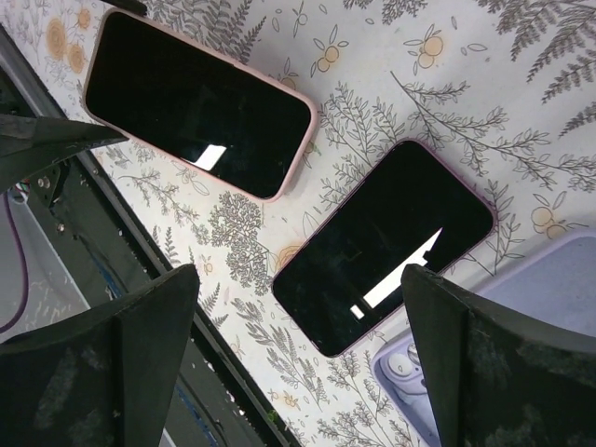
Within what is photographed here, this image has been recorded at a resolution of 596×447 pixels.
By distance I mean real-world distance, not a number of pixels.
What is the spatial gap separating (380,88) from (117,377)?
0.639 ft

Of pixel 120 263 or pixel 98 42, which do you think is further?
pixel 120 263

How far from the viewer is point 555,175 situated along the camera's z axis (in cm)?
17.6

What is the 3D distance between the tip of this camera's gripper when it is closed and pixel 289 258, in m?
0.120

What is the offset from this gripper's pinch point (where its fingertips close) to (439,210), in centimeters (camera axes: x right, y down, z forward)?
(7.7, -2.8, 5.1)

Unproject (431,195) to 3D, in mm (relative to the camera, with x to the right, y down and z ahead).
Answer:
(72, -18, 201)

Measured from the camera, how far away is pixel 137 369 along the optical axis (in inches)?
3.81

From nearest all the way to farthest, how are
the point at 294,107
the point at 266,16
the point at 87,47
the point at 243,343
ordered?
the point at 294,107 < the point at 266,16 < the point at 243,343 < the point at 87,47

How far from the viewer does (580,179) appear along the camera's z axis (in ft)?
0.563

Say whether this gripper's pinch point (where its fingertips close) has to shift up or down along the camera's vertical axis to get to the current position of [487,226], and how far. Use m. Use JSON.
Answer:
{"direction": "up", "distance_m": 0.020}

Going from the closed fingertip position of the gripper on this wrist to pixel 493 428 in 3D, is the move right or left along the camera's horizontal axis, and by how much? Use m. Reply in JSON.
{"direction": "right", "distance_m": 0.044}

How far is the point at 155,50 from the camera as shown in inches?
8.92

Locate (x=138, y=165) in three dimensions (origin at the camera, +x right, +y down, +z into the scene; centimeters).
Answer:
(-15.3, -5.8, 34.1)

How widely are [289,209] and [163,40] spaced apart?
13.4 centimetres

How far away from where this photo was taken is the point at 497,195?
191 millimetres

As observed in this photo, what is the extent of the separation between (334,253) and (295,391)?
126mm

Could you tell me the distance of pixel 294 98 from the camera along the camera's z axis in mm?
220

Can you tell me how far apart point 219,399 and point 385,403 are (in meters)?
0.165

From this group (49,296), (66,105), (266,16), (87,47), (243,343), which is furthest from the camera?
(49,296)

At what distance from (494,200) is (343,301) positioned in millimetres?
108

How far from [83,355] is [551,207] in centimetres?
20.2

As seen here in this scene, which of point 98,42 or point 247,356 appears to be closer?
point 98,42

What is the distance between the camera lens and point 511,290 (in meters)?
0.192

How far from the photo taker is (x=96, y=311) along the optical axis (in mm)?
96

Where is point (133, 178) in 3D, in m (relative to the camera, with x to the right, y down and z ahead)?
(-0.161, -0.047, 0.348)

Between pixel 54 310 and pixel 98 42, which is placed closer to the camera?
pixel 98 42

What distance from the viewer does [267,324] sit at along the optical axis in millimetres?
291
